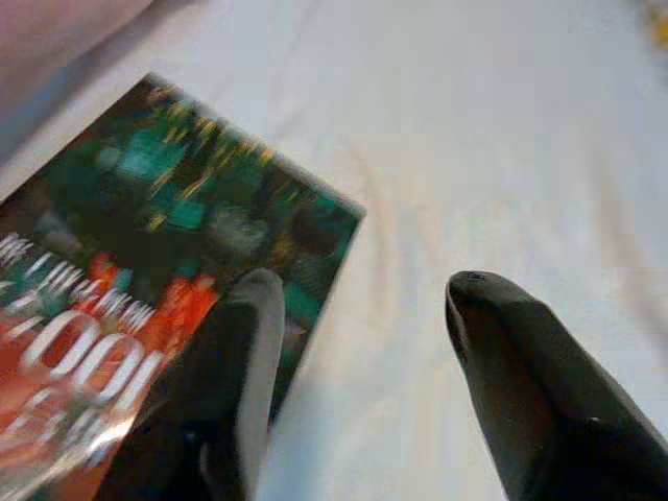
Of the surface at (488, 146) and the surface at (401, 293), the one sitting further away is the surface at (488, 146).
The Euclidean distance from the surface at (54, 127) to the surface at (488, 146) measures 33.5 centimeters.
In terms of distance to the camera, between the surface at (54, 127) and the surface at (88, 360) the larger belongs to the surface at (54, 127).
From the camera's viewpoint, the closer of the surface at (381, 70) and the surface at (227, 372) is the surface at (227, 372).
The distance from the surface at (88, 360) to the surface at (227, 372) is 14.9 centimeters.
